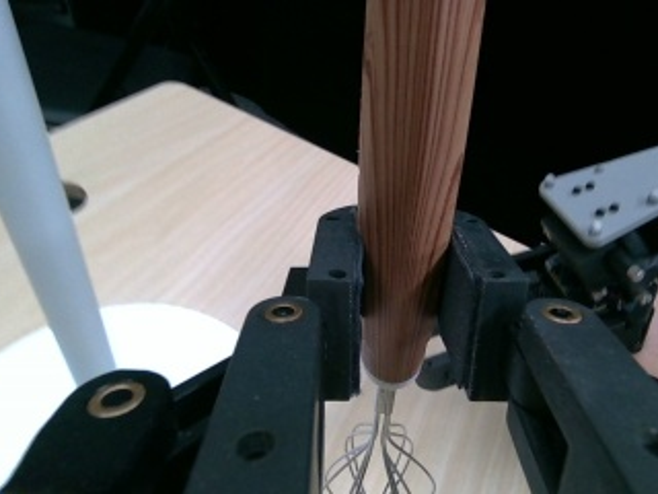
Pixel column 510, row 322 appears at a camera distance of 80 millimeters.
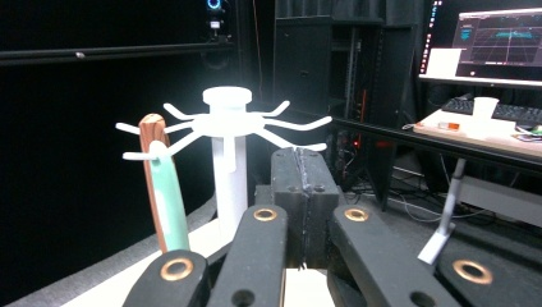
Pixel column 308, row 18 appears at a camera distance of 1375 millimeters.
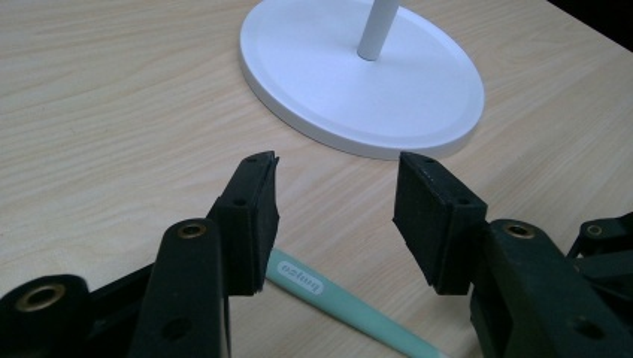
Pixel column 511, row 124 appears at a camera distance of 277 millimeters.
